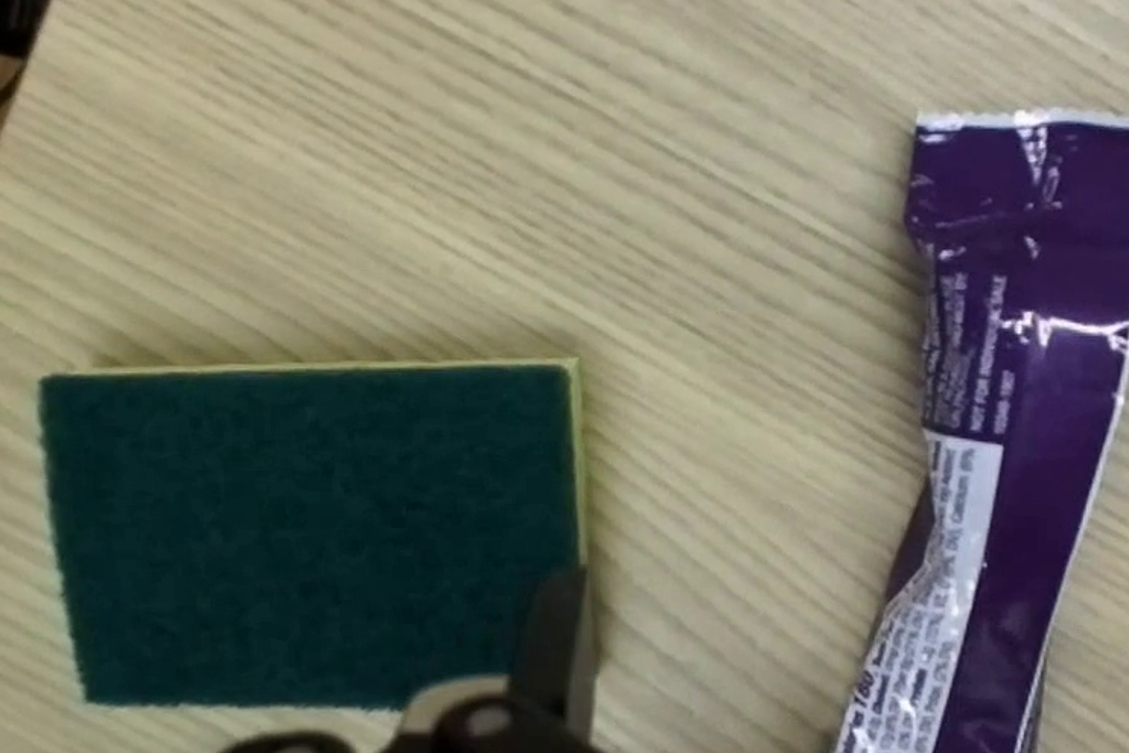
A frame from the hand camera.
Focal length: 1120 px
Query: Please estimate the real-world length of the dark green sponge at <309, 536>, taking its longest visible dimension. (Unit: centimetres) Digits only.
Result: 11.1
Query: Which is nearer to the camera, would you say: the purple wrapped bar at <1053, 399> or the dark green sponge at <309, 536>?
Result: purple wrapped bar
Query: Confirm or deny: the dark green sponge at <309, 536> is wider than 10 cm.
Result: No.
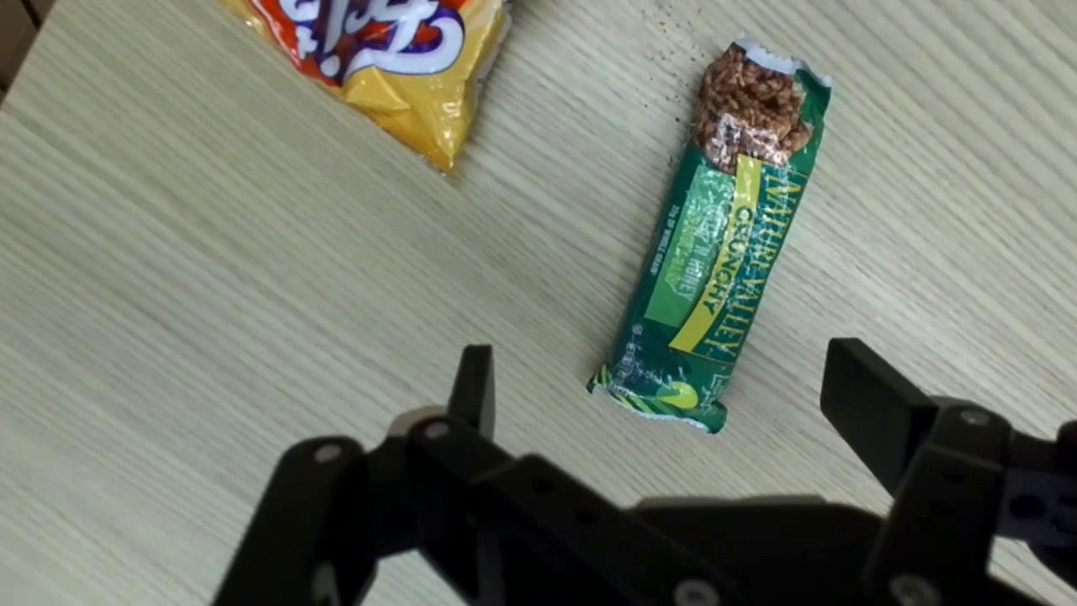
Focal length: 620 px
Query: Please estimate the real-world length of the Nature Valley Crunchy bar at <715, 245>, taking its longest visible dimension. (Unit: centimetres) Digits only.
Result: 12.3
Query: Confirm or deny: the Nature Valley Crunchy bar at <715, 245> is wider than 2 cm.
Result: Yes.
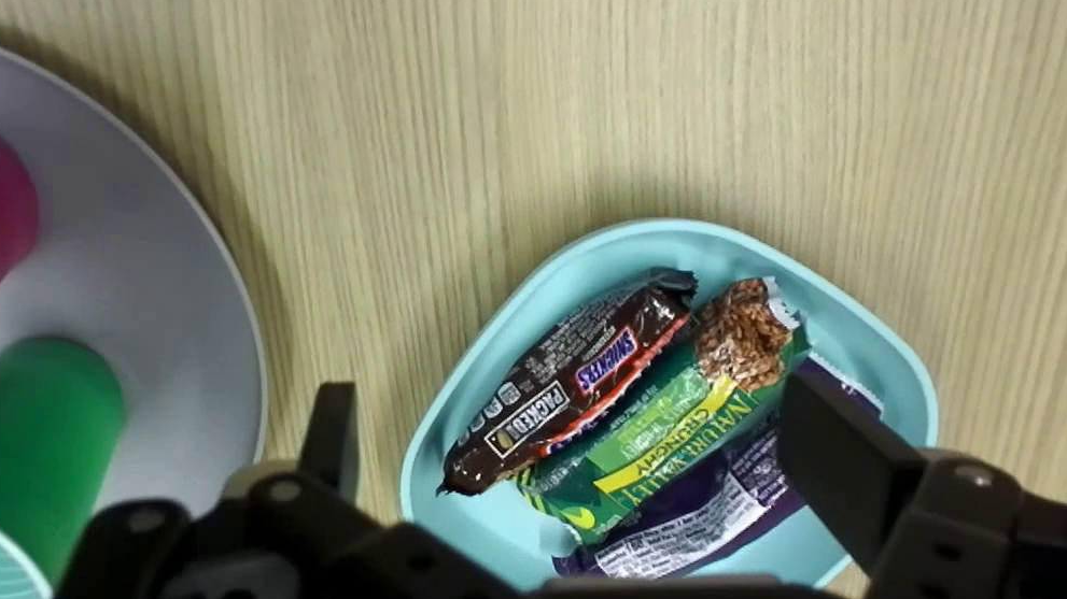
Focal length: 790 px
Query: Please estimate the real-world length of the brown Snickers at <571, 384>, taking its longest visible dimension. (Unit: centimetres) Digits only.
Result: 12.5
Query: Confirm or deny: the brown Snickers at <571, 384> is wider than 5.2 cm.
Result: No.
